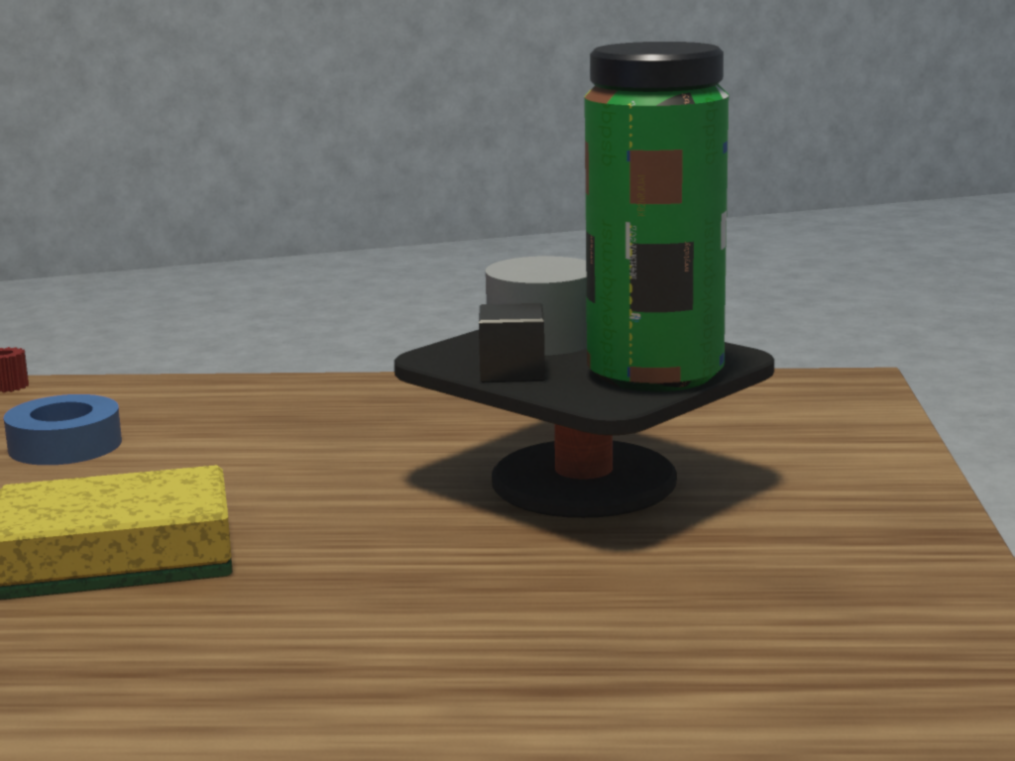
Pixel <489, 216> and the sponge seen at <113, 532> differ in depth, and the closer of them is the sponge seen at <113, 532>.
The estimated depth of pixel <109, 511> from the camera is 69 cm.
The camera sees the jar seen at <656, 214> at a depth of 68 cm.
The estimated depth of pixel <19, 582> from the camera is 67 cm.
